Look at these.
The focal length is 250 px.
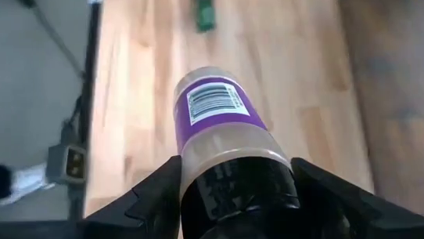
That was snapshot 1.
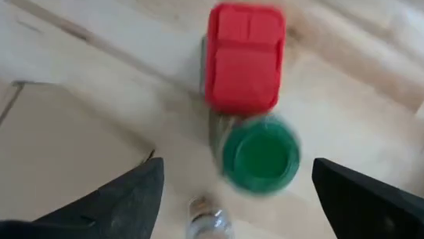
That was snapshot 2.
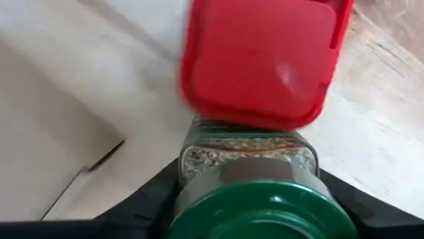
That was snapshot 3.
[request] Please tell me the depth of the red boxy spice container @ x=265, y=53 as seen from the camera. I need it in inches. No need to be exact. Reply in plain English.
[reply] Roughly 3 inches.
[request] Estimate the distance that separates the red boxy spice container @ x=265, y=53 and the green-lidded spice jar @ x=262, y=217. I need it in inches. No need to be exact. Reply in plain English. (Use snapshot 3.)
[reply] The distance is about 2 inches.
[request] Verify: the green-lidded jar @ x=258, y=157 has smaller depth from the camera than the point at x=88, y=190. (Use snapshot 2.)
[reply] yes
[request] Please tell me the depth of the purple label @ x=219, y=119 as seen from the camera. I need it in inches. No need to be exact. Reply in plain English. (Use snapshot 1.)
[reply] Roughly 4 inches from the viewpoint.
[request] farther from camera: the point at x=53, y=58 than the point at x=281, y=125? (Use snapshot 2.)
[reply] yes
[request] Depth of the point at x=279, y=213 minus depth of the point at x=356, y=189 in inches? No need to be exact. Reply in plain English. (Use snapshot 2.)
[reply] The gap is 7 inches.
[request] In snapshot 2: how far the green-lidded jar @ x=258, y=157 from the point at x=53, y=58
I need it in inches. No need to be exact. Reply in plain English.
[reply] Just about 8 inches.
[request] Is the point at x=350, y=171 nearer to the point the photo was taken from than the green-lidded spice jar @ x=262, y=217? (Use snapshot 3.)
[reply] no
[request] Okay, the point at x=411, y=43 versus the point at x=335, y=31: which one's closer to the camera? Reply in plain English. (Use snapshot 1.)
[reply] Should be the point at x=411, y=43.
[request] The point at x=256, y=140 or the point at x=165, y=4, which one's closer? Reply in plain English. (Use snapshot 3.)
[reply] The point at x=256, y=140.
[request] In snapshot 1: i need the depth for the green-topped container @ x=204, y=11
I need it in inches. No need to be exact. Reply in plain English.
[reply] The green-topped container @ x=204, y=11 sits about 16 inches away.
